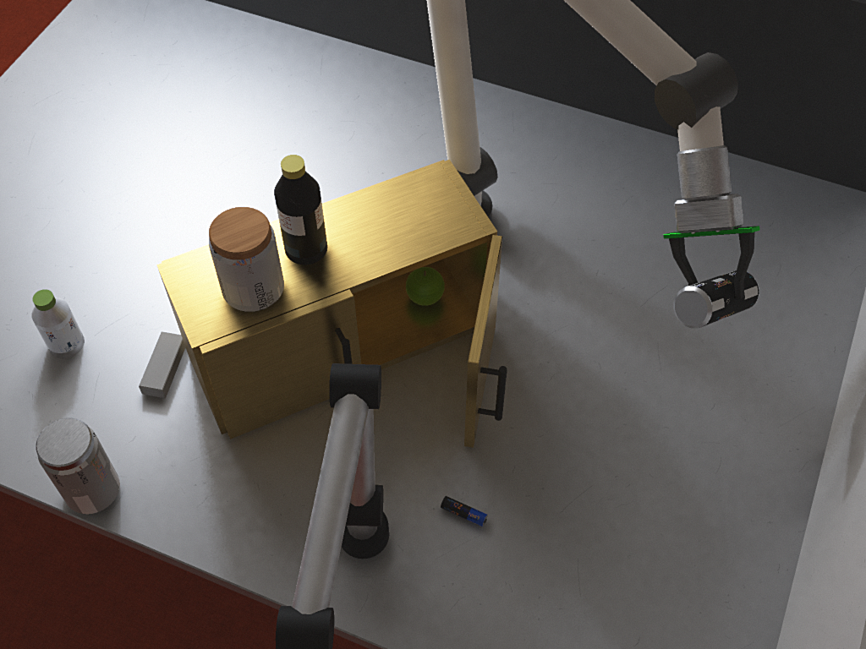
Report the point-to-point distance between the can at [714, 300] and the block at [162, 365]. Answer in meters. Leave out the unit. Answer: 0.8
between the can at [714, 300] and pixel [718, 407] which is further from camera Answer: pixel [718, 407]
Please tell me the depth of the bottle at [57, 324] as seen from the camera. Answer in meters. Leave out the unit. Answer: 1.6
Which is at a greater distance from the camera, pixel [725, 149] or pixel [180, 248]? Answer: pixel [180, 248]
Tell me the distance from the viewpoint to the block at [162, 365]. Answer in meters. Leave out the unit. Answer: 1.6
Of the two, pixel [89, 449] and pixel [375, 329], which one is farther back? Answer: pixel [375, 329]
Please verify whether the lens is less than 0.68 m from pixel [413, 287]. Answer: no
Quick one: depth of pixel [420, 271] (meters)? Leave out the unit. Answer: 1.7
